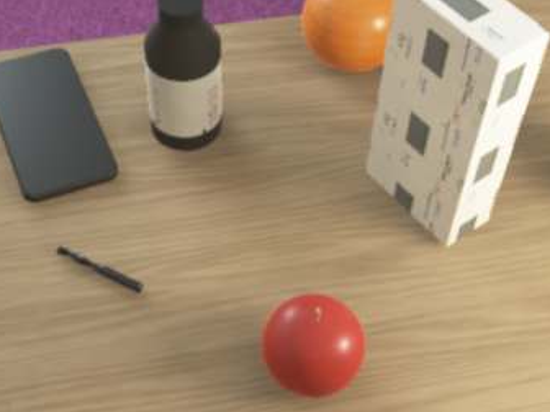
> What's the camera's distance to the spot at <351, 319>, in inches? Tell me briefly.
23in, roughly.
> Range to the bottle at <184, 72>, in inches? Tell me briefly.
26in from the camera.
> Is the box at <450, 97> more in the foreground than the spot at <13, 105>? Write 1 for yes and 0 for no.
1
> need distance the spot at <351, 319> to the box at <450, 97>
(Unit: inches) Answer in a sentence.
That's roughly 6in.
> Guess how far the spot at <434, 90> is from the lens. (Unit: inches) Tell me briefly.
Estimated at 24in.
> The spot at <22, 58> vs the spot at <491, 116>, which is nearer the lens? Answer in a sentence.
That would be the spot at <491, 116>.
